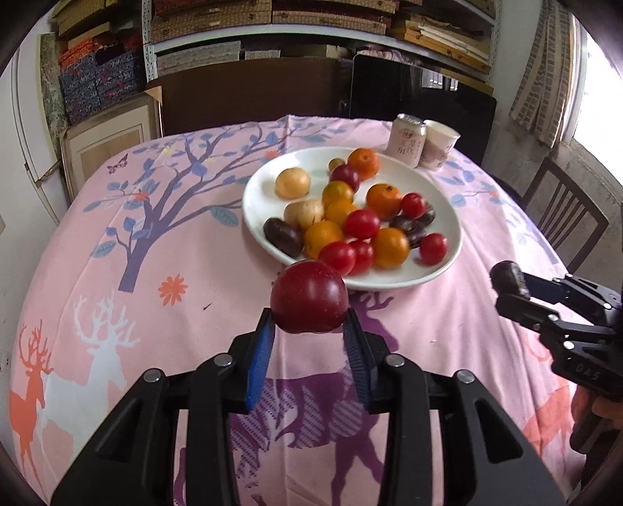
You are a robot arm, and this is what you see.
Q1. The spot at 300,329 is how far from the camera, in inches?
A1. 4 in.

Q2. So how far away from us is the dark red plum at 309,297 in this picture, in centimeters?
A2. 11 cm.

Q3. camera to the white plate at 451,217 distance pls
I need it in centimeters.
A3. 25 cm.

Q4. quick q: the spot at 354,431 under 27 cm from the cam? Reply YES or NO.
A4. YES.

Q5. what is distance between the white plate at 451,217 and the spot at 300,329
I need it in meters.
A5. 0.24 m.

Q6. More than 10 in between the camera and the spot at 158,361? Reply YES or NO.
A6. NO.

